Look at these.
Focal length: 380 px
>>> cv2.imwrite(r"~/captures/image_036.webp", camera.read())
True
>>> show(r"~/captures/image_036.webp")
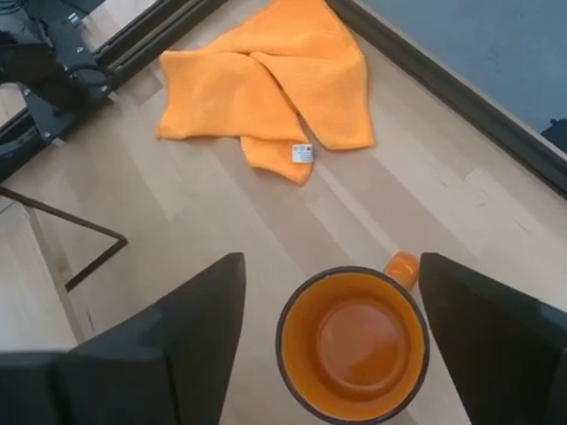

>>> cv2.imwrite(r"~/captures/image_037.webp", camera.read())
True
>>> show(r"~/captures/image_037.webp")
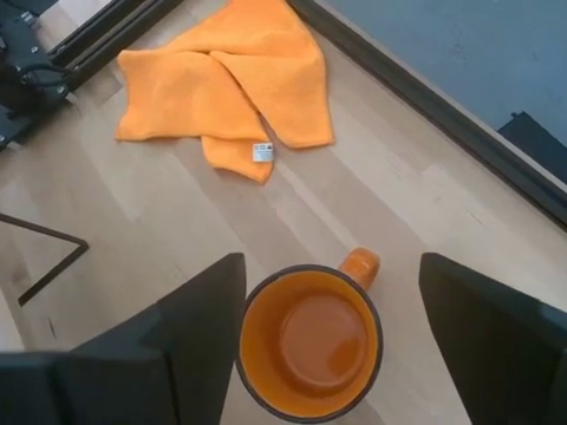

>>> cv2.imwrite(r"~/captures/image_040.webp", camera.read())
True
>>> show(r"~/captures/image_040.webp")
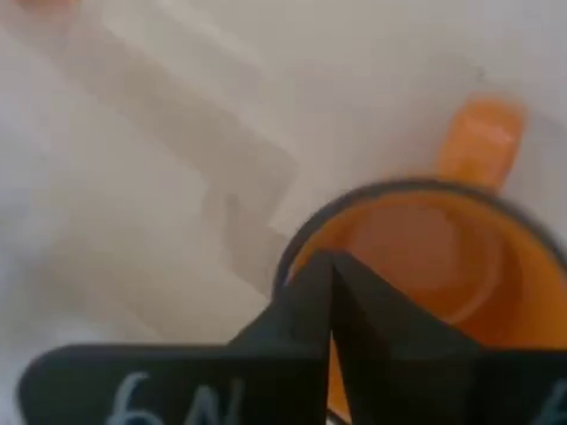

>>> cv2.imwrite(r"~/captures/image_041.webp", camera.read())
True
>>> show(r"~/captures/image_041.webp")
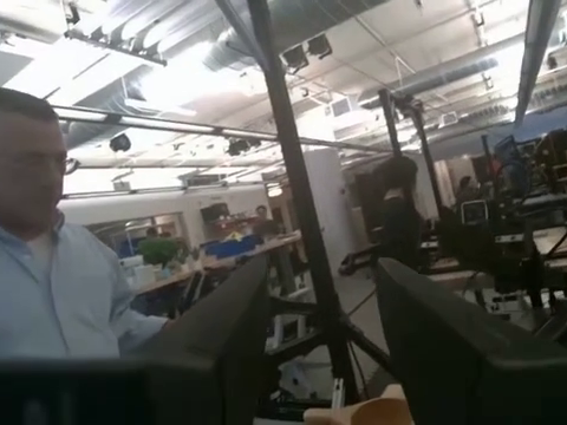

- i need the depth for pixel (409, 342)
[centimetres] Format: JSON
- {"value_cm": 9}
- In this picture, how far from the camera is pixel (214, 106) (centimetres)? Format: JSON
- {"value_cm": 381}
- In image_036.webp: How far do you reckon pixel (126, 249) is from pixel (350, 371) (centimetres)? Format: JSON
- {"value_cm": 31}
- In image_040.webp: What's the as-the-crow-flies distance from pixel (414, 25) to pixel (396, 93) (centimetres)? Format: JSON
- {"value_cm": 4}
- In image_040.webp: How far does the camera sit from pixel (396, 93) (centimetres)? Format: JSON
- {"value_cm": 22}
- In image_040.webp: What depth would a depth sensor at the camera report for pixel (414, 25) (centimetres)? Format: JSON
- {"value_cm": 21}
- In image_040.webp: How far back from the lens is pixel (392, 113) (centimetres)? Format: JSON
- {"value_cm": 22}
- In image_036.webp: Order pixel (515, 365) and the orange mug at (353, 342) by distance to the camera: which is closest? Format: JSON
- {"value": "pixel (515, 365)"}
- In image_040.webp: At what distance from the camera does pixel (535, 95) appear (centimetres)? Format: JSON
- {"value_cm": 19}
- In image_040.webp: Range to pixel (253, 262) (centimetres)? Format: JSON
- {"value_cm": 28}
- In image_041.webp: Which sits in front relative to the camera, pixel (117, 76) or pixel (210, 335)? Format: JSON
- {"value": "pixel (210, 335)"}
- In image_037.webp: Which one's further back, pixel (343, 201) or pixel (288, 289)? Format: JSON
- {"value": "pixel (343, 201)"}
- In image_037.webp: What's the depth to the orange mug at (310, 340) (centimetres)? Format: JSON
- {"value_cm": 36}
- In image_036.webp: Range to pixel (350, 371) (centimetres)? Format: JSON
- {"value_cm": 35}
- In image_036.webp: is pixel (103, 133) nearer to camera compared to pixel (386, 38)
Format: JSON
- {"value": false}
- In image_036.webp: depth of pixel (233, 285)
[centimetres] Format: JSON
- {"value_cm": 9}
